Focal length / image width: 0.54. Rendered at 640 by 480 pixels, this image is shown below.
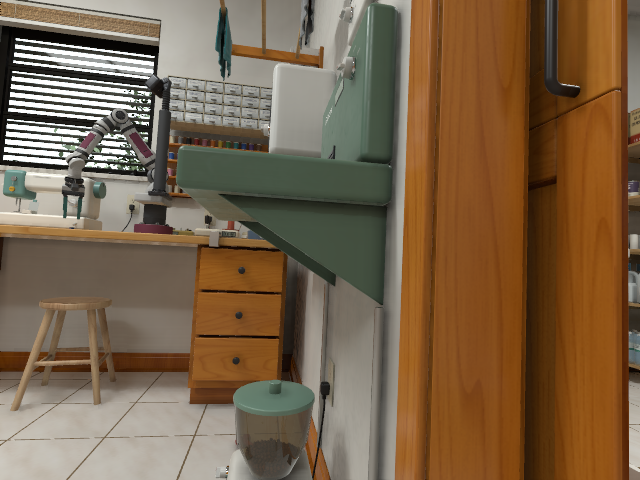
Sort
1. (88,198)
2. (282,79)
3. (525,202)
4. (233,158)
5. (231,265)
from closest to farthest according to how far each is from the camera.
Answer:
(525,202), (233,158), (282,79), (231,265), (88,198)

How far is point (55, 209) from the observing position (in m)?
2.051

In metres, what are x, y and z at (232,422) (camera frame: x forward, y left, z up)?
(1.483, 0.368, -0.768)

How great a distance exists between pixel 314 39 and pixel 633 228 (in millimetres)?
2700

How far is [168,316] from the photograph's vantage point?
2.117 m

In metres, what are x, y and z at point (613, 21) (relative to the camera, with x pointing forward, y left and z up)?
(0.394, -0.328, 0.244)

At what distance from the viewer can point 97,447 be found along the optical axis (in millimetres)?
1245

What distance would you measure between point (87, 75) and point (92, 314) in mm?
1541

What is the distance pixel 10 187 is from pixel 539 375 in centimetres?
217.2

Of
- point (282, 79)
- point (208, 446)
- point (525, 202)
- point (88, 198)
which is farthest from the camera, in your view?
point (88, 198)

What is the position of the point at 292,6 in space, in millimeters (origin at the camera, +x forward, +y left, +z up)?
(2337, 182, 1548)

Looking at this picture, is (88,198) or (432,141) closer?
(432,141)

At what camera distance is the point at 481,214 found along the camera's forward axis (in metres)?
0.455

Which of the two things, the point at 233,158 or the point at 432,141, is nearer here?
the point at 432,141

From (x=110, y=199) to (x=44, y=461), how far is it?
1.399 metres

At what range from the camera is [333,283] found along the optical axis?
41.21 inches

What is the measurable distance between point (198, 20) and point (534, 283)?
250.7cm

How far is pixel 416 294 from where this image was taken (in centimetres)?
46.0

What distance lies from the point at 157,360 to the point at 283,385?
1.504 metres

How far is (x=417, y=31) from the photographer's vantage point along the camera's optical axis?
0.507 meters

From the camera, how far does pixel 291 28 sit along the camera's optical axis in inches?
91.66

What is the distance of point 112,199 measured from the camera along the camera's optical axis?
210.2 cm

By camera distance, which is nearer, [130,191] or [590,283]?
[590,283]
